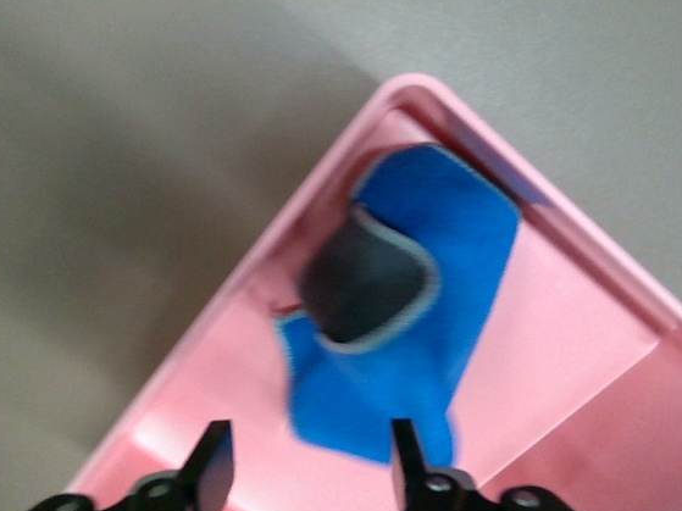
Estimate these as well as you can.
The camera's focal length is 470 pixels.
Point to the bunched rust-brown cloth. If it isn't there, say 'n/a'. n/a
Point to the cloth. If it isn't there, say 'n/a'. (x=439, y=289)
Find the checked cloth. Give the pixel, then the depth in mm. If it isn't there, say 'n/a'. n/a
